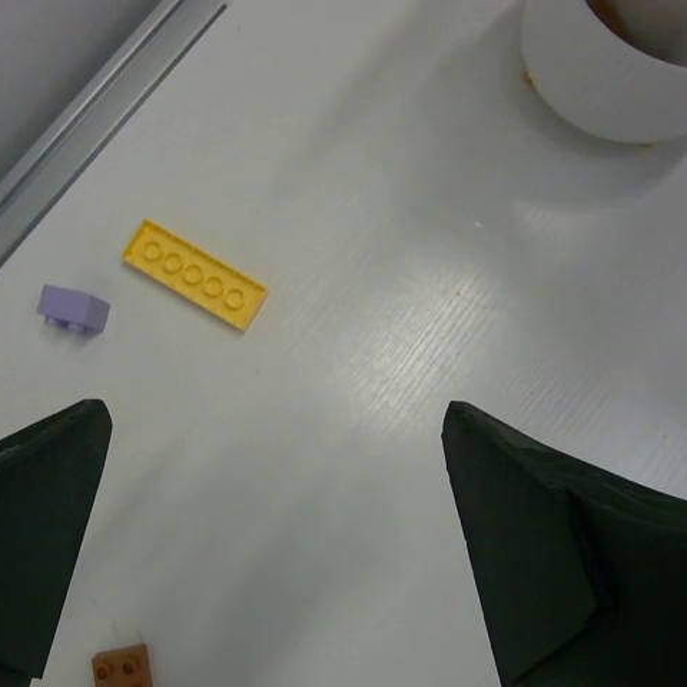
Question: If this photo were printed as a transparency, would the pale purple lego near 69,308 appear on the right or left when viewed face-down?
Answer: right

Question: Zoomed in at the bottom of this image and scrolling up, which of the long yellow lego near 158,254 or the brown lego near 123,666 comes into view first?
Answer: the brown lego

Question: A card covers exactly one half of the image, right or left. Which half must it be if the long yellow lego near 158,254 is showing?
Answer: right

